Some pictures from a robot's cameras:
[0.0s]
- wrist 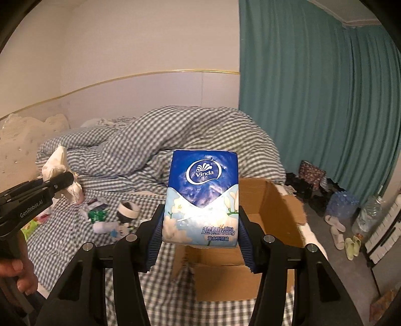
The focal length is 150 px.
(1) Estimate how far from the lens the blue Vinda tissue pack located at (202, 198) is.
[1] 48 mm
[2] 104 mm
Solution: 2
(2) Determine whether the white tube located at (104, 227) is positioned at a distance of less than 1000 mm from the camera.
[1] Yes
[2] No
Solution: 1
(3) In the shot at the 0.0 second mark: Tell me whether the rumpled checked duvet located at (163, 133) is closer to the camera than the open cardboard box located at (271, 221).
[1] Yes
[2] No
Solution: 2
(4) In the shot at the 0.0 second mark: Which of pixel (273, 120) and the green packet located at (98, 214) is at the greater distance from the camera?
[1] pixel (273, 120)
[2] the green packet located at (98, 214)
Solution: 1
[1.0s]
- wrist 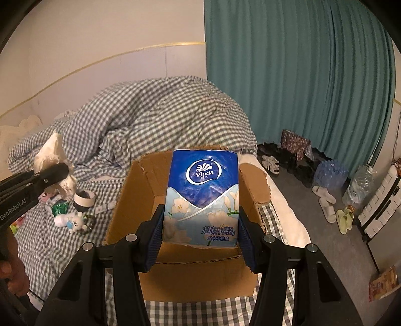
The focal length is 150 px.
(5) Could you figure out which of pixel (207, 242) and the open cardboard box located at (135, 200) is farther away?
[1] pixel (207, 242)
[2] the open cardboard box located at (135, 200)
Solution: 2
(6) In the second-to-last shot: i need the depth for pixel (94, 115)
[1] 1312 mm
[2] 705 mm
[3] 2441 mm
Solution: 1
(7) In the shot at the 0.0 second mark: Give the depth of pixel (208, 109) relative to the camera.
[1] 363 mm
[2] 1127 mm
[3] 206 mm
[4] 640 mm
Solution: 4
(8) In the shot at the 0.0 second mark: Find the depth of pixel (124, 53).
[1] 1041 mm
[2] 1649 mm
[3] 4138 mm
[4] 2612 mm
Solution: 1
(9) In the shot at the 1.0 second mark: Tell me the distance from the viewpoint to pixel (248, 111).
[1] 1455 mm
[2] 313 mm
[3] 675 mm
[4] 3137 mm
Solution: 1
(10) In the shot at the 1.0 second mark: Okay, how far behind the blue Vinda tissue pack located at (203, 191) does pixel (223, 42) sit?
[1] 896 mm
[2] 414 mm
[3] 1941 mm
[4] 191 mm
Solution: 1
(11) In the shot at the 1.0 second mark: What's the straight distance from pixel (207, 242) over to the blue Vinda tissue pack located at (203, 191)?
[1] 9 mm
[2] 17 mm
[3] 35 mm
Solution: 3
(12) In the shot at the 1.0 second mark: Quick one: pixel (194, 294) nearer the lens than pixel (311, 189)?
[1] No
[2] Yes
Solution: 2
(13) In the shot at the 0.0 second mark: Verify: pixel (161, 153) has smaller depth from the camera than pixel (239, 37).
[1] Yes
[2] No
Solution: 1
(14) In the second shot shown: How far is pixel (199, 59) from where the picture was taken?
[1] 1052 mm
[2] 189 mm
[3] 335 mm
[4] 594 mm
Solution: 1
